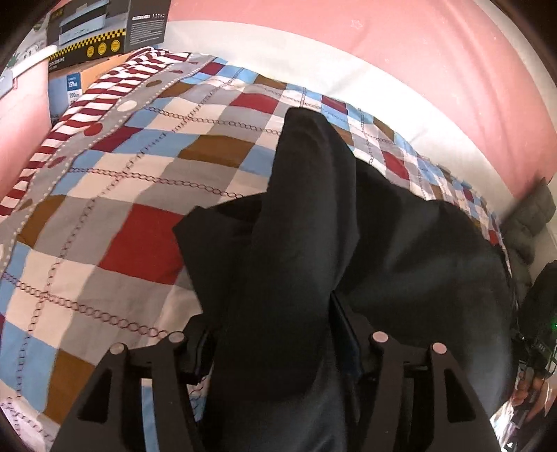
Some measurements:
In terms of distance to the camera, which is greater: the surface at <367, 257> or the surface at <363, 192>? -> surface at <363, 192>
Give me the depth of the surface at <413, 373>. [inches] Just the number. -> 2.3
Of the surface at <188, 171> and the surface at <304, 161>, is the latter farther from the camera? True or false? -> False.
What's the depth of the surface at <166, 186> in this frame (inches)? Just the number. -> 7.6
